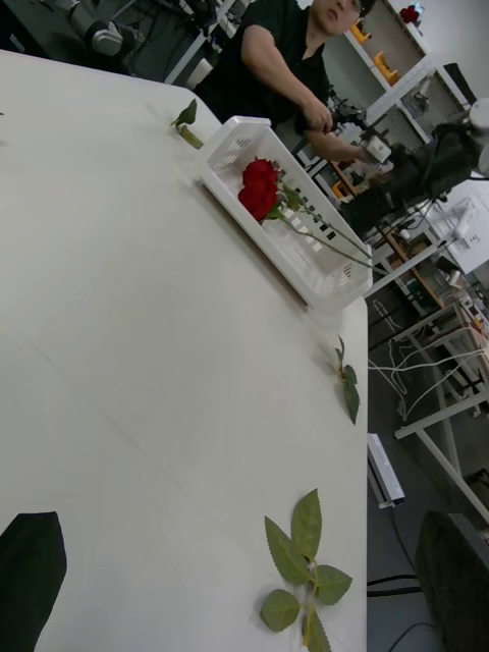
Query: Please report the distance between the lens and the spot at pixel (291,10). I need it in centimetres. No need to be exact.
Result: 125
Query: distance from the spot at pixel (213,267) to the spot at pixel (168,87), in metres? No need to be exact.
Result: 0.57
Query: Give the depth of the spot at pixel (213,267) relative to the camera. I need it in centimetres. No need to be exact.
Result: 57
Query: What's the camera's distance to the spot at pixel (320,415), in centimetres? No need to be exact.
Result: 56
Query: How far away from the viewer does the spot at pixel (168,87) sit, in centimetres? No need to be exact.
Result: 89
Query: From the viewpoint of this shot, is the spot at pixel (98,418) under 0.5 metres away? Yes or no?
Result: yes
